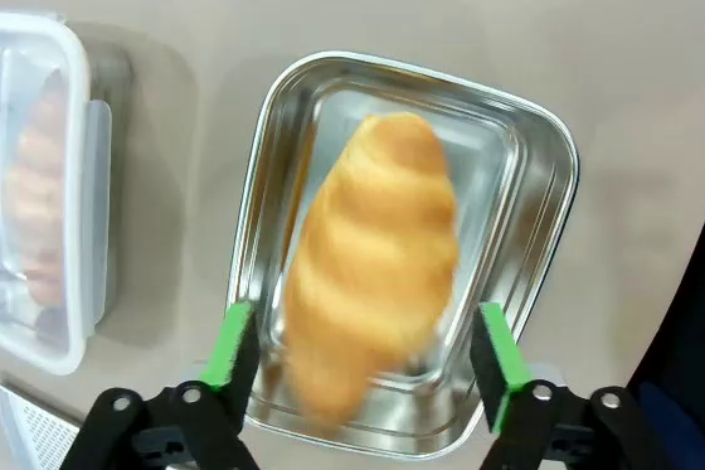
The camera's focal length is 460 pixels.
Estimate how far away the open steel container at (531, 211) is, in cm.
19.1
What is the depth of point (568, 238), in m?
0.232
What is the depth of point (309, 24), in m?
0.213
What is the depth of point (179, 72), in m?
0.222
